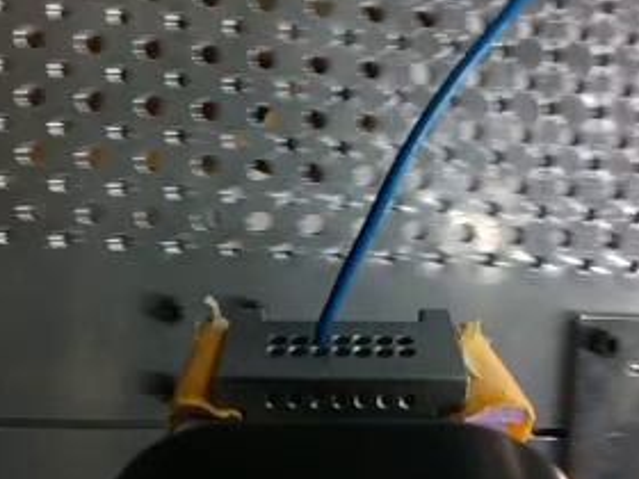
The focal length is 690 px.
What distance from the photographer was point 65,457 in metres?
0.258

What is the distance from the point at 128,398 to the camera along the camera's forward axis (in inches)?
10.18

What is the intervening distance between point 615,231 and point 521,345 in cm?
5.9

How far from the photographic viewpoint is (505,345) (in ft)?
0.898

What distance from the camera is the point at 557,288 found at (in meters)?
0.274

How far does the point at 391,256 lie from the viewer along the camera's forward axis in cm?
26.5

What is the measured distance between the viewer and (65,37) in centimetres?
24.3

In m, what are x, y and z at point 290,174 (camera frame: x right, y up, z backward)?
(-0.011, 0.024, -0.257)

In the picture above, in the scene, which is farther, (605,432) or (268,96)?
(605,432)

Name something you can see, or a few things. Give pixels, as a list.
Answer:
- blue cable (393,174)
- grey connector (341,363)

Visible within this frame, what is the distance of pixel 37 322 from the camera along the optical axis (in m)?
0.252

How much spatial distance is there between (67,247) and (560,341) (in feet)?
0.636

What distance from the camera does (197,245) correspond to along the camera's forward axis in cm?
25.6

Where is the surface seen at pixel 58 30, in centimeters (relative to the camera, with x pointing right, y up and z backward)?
(-9.1, 7.2, -24.3)

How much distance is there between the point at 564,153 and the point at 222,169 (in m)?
0.133
